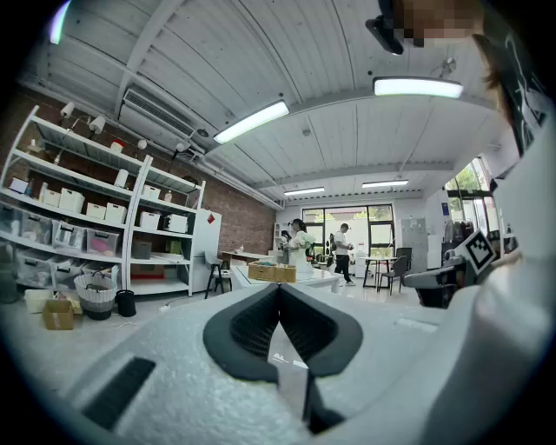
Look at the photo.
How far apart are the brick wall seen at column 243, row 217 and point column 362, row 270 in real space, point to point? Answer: 14.1 ft.
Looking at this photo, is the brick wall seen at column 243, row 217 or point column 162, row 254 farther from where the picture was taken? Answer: The brick wall seen at column 243, row 217.
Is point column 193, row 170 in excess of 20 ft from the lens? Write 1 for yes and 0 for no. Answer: 0
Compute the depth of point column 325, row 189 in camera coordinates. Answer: 14.4 ft.
